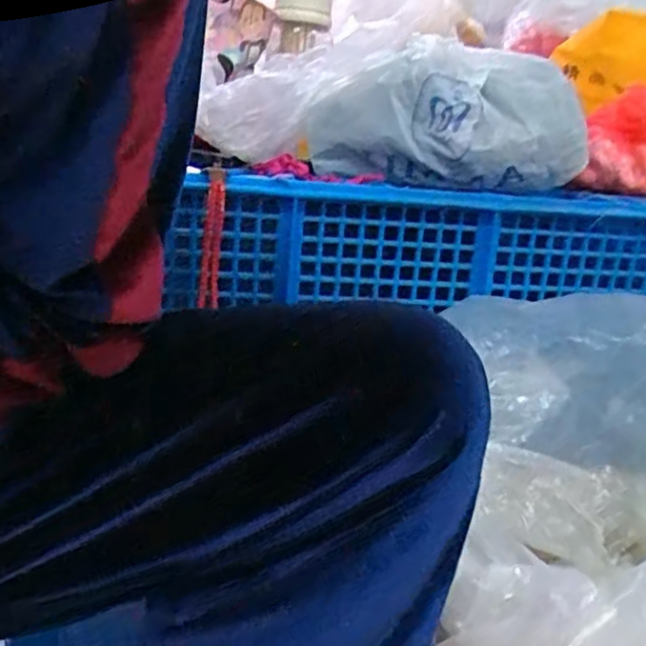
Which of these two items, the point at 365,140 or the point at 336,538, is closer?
the point at 336,538

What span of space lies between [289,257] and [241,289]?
0.05m

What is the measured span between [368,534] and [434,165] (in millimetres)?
334

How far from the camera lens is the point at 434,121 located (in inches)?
22.26

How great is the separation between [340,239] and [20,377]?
1.022ft

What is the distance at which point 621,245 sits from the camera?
1.837 feet

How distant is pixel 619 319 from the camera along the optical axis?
54.9 cm

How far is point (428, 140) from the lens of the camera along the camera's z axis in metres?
0.57

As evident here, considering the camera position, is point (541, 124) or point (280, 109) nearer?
point (541, 124)

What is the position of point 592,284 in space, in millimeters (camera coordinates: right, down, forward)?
(223, -32, 573)

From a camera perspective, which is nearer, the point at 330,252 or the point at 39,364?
the point at 39,364

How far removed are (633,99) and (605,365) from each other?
261 millimetres

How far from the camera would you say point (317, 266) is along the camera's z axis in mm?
561

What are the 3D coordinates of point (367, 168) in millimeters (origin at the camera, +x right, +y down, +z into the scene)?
(38, -132, 590)

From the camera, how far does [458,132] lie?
0.56 m

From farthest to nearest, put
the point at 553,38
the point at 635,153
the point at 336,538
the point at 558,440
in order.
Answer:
the point at 553,38 > the point at 635,153 > the point at 558,440 > the point at 336,538

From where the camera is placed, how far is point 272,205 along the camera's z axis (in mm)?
547

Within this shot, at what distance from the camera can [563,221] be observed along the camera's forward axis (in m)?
0.54

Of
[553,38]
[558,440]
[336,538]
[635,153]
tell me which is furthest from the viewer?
[553,38]

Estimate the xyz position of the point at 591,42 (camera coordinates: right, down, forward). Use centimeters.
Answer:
(32.0, -33.5, 82.3)

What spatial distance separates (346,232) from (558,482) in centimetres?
24.9

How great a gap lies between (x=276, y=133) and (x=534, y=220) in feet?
0.80

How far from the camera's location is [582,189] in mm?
592
